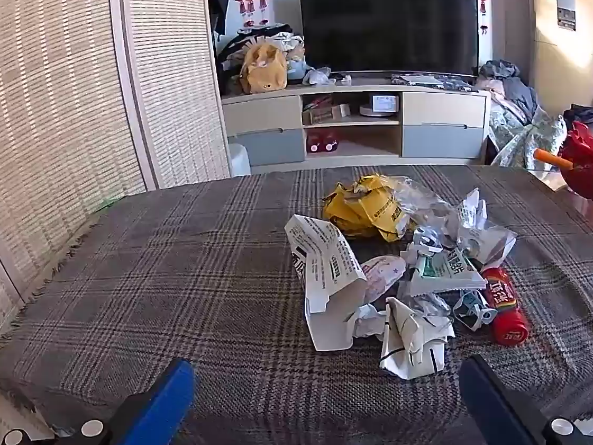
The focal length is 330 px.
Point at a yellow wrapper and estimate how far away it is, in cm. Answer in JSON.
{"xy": [365, 208], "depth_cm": 37.1}
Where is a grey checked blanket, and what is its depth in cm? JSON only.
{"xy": [189, 273], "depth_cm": 40.2}
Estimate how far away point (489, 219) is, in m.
0.465
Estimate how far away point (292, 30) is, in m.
1.627
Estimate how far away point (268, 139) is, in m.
1.567
